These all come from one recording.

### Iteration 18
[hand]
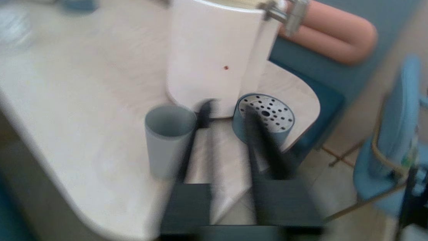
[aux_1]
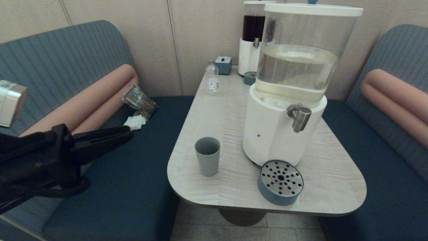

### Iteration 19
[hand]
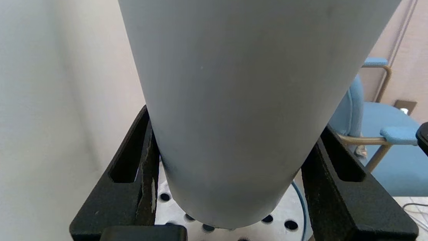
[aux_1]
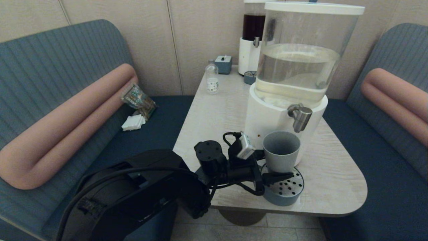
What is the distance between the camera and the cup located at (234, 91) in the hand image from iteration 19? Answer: 0.054 metres
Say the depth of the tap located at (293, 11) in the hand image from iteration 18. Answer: 0.397 metres

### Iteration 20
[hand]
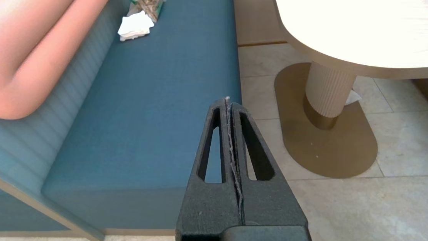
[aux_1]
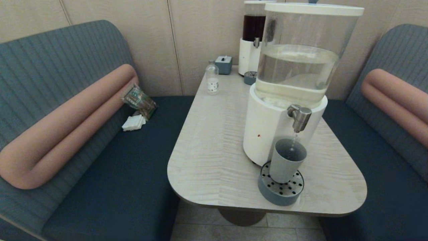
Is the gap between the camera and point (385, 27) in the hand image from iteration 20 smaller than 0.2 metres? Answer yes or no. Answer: no
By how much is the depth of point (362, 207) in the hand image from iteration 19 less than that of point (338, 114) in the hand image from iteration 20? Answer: 1.032 metres
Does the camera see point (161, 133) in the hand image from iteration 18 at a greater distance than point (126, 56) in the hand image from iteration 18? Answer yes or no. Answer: no
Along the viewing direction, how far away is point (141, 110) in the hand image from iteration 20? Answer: 0.705 metres
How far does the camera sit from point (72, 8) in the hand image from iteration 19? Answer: 0.098 metres
